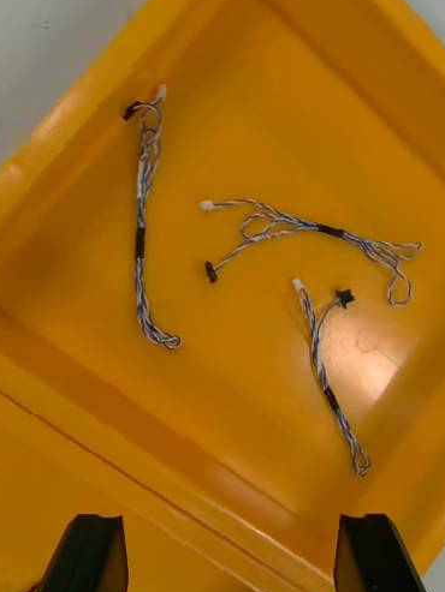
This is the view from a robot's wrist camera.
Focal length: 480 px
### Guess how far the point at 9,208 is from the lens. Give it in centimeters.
23.1 cm, roughly.

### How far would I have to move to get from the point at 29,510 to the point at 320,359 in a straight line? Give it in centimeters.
The distance is about 21.6 cm.

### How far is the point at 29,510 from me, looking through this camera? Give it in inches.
Close to 11.9 in.

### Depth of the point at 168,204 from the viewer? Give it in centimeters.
31.0 cm from the camera.

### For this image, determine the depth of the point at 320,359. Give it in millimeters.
337 mm.

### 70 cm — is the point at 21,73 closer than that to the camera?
Yep.

